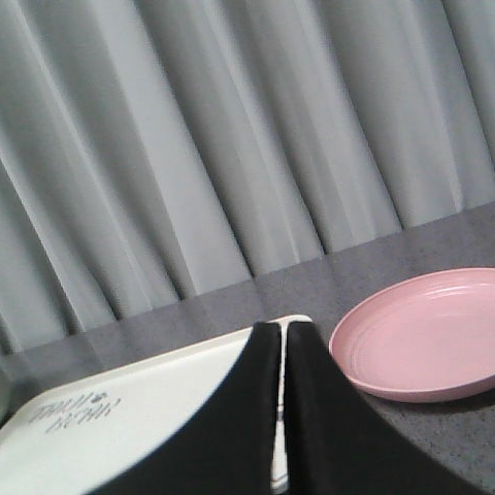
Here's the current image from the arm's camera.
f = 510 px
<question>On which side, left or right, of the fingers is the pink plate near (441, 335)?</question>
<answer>right</answer>
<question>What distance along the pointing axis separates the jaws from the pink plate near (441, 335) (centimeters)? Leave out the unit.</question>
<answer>30.4</answer>
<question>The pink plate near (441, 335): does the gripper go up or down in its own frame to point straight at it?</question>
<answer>down</answer>
